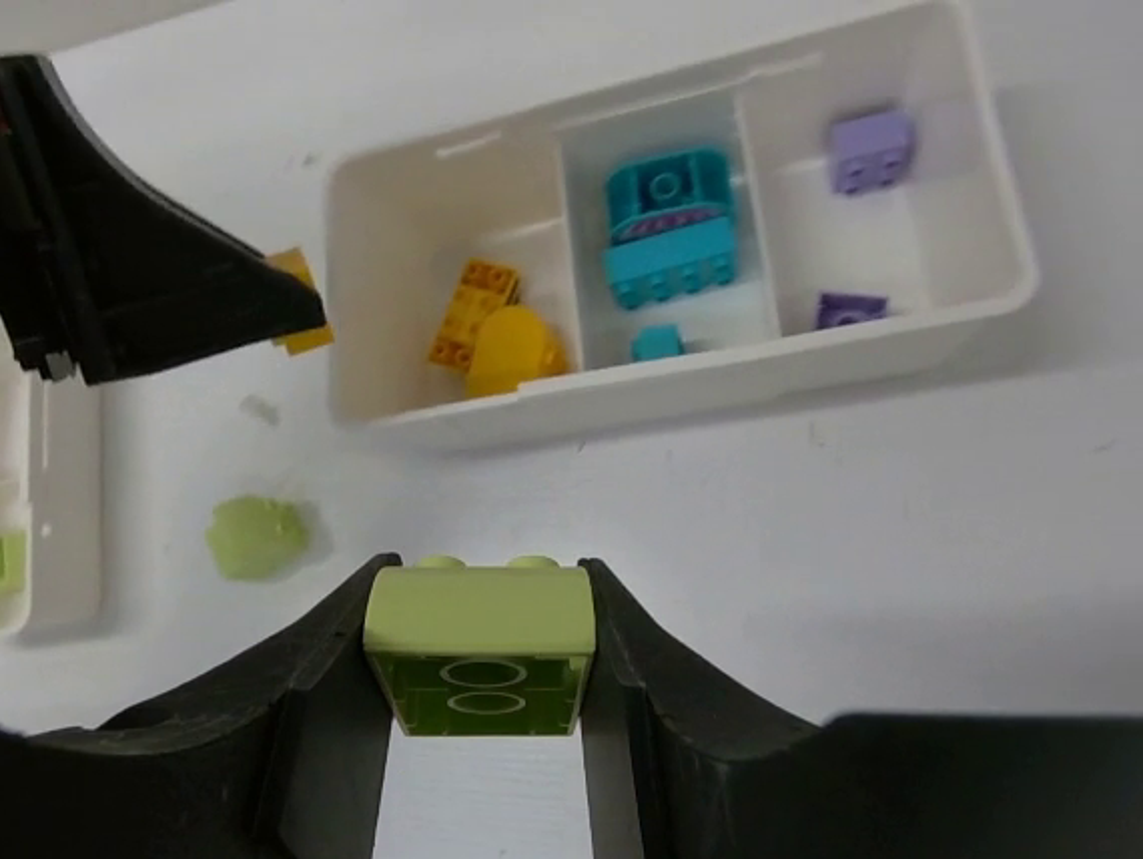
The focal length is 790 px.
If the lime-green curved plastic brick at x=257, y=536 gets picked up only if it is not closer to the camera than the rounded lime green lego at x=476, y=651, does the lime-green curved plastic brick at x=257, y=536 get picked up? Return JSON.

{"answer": "yes"}

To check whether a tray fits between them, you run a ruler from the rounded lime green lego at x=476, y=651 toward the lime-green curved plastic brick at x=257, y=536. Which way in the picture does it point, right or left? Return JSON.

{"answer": "left"}

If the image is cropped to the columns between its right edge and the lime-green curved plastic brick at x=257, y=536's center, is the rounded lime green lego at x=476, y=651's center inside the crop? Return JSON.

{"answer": "yes"}

